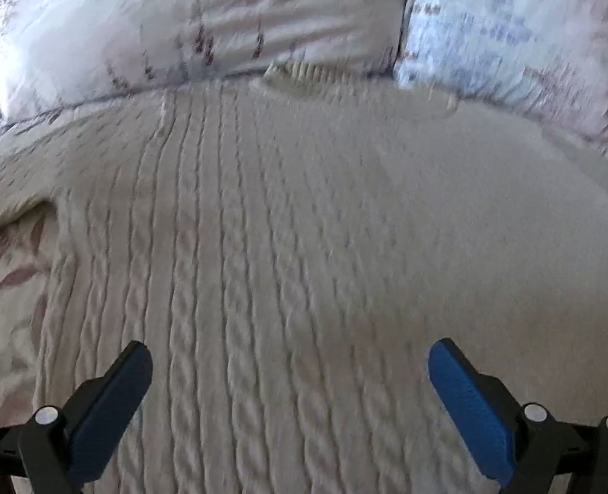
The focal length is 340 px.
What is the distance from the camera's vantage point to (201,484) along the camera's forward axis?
100 mm

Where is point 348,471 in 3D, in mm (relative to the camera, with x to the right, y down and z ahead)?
(18, 86, 107)

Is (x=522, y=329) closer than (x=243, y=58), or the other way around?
(x=522, y=329)

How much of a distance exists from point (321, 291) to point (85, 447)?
12.4 cm

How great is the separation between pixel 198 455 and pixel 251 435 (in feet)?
0.075

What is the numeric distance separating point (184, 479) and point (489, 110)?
1.402 feet

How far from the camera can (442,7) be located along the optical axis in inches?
11.32

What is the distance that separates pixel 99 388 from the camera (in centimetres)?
7.2

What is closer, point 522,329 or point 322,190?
point 522,329

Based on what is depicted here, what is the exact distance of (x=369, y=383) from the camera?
0.433 ft

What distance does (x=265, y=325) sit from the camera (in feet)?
0.485

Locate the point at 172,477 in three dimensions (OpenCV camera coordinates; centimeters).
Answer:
(-5.0, 9.0, 10.0)

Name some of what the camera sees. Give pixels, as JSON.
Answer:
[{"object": "cream cable-knit sweater", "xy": [272, 245]}]

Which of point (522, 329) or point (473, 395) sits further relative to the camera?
point (522, 329)

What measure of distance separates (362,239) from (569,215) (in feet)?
0.647

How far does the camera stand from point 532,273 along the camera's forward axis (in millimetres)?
176

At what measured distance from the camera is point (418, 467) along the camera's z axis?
10.8 cm

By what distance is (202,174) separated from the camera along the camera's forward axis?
8.48 inches
